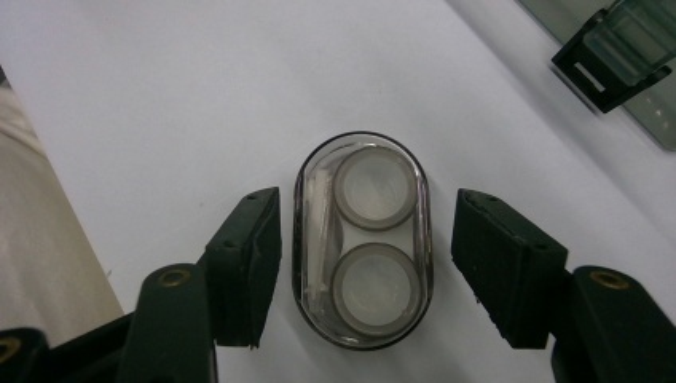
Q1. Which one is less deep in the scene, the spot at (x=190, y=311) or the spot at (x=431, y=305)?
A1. The spot at (x=190, y=311)

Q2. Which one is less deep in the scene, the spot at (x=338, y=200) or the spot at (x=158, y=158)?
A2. The spot at (x=338, y=200)

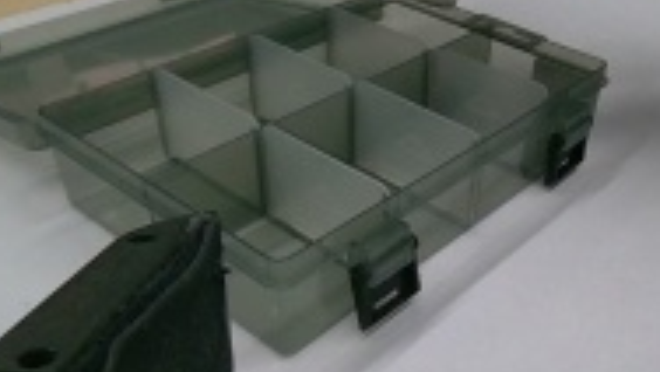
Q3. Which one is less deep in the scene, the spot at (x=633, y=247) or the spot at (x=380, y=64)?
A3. The spot at (x=633, y=247)

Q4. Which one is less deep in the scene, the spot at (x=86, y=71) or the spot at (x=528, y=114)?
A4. The spot at (x=528, y=114)

